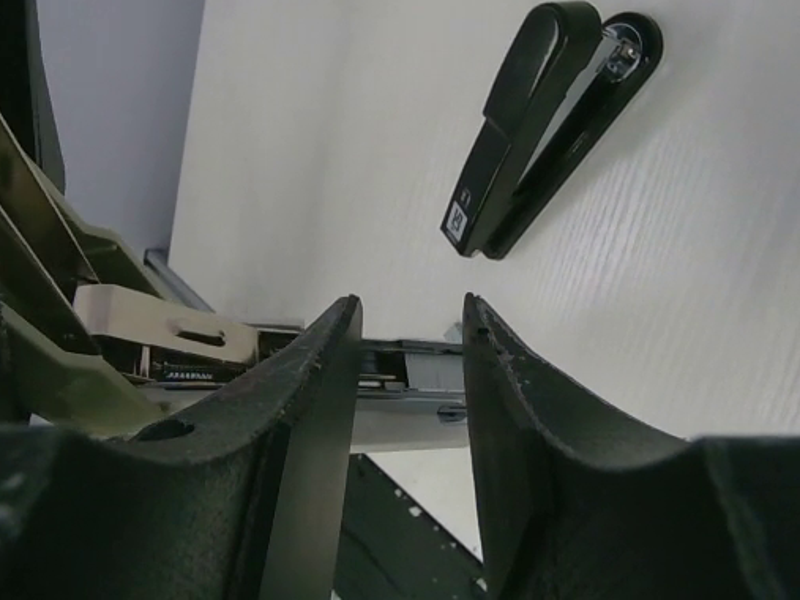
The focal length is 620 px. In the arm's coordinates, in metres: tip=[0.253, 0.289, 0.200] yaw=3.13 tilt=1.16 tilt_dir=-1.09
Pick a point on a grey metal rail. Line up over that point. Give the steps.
Grey metal rail: at (411, 398)
Going straight down, the gripper lands at: (713, 293)
Error right in the image ≈ -0.006 m
Error up in the image ≈ -0.023 m
Image right, in the arm's axes = (cos(yaw), sin(yaw)) = (cos(3.13), sin(3.13)) = (-1.000, 0.012)
Image up, in the arm's axes = (-sin(yaw), cos(yaw)) = (-0.012, -1.000)
Move = error right * image right + error up * image up = -0.006 * (-1.000, 0.012) + (-0.023) * (-0.012, -1.000) = (0.006, 0.023) m
Target = tip + move = (0.253, 0.289) + (0.006, 0.023) = (0.259, 0.312) m
Distance to move = sqrt(0.006^2 + 0.023^2) = 0.024 m
Lined up before moving (within 0.02 m)? 0.024 >= 0.02, so no
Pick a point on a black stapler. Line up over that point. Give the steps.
Black stapler: at (549, 130)
Going straight down, the gripper lands at: (713, 293)
Error right in the image ≈ -0.070 m
Error up in the image ≈ 0.081 m
Image right, in the arm's axes = (cos(yaw), sin(yaw)) = (cos(3.13), sin(3.13)) = (-1.000, 0.012)
Image up, in the arm's axes = (-sin(yaw), cos(yaw)) = (-0.012, -1.000)
Move = error right * image right + error up * image up = -0.070 * (-1.000, 0.012) + 0.081 * (-0.012, -1.000) = (0.069, -0.082) m
Target = tip + move = (0.253, 0.289) + (0.069, -0.082) = (0.322, 0.207) m
Distance to move = sqrt(0.069^2 + (-0.082)^2) = 0.107 m
Lined up before moving (within 0.02 m)? 0.107 >= 0.02, so no
